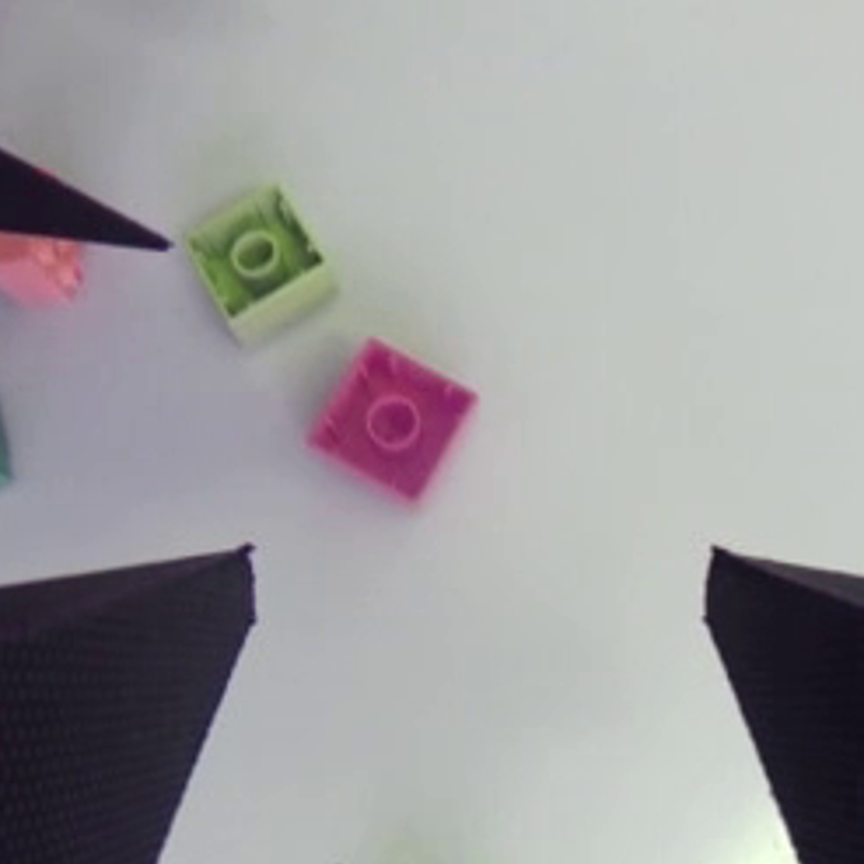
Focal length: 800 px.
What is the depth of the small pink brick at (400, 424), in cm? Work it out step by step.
Physical span ≈ 3.2 cm
Opposite edges: (336, 387), (446, 450)
Span in the image = sqrt((446 - 336)^2 + (450 - 387)^2) = 127 px
Distance = focal length * physical span / span in the image = 800 * 3.2 / 127 = 20.2 cm
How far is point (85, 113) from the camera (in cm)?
24.3
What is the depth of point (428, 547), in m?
0.204
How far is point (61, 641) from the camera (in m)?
0.061
